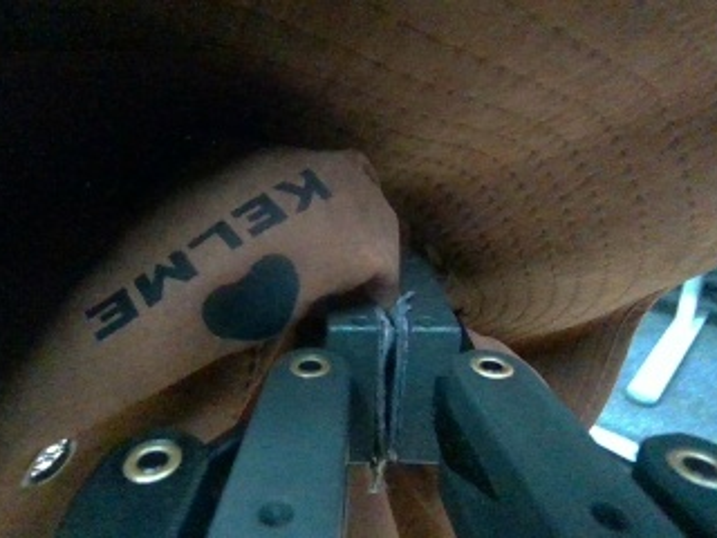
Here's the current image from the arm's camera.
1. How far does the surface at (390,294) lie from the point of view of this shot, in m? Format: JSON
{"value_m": 0.099}
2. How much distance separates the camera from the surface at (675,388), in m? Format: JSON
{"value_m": 1.413}
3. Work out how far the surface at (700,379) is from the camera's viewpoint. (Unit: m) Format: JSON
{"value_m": 1.430}
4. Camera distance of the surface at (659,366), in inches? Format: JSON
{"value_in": 58.3}
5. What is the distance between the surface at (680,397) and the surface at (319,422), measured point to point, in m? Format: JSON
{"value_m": 1.621}
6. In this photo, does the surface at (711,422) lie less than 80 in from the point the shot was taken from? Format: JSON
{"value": true}
